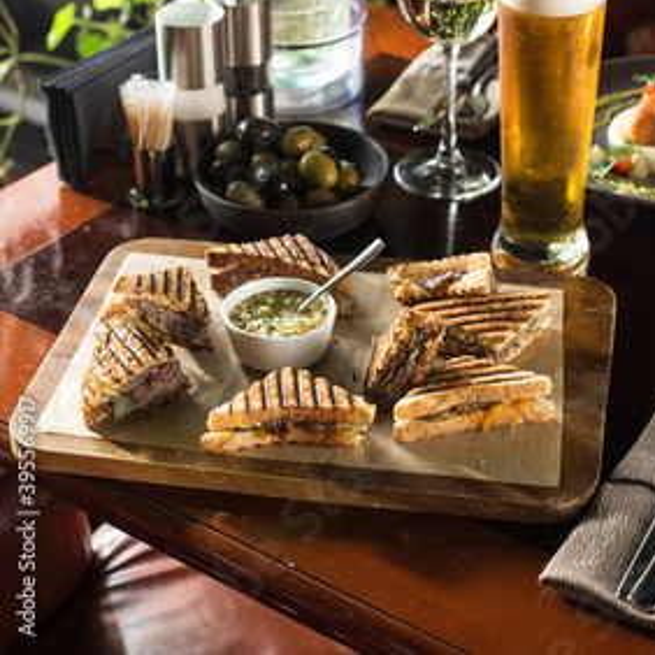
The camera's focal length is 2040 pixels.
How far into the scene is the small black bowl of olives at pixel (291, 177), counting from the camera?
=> The small black bowl of olives at pixel (291, 177) sits about 142.5 centimetres away.
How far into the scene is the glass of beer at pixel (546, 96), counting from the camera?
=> The glass of beer at pixel (546, 96) sits about 133.7 centimetres away.
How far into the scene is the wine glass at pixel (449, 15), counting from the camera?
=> The wine glass at pixel (449, 15) sits about 143.1 centimetres away.
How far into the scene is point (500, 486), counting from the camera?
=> Point (500, 486) sits about 116.1 centimetres away.
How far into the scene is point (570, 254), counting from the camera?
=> Point (570, 254) sits about 137.3 centimetres away.
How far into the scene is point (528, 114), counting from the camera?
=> Point (528, 114) sits about 134.8 centimetres away.
